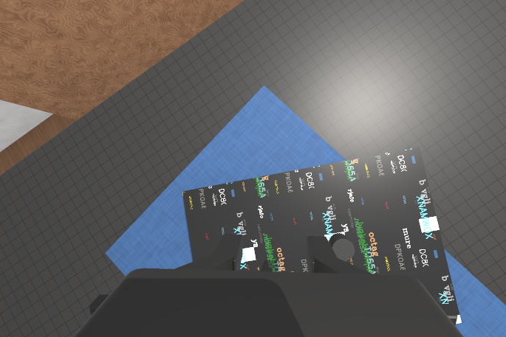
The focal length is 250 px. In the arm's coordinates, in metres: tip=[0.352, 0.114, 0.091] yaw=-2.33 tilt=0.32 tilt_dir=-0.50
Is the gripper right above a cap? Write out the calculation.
Cap: pixel (342, 246)
Where the gripper would land: (283, 218)
Offset right in the picture ~ 0.048 m
Offset up in the picture ~ -0.017 m
Picture right, in the arm's axes = (cos(yaw), sin(yaw)) = (cos(-2.33), sin(-2.33)) = (-0.688, -0.725)
Picture up, in the arm's axes = (-sin(yaw), cos(yaw)) = (0.725, -0.688)
Move = offset right * picture right + offset up * picture up = 0.048 * (-0.688, -0.725) + (-0.017) * (0.725, -0.688) = (-0.045, -0.023) m
New position = tip + move = (0.352, 0.114) + (-0.045, -0.023) = (0.307, 0.091) m
Distance to move = sqrt((-0.045)**2 + (-0.023)**2) = 0.051 m
Lined up (within 0.02 m)? 0.051 >= 0.02, so no
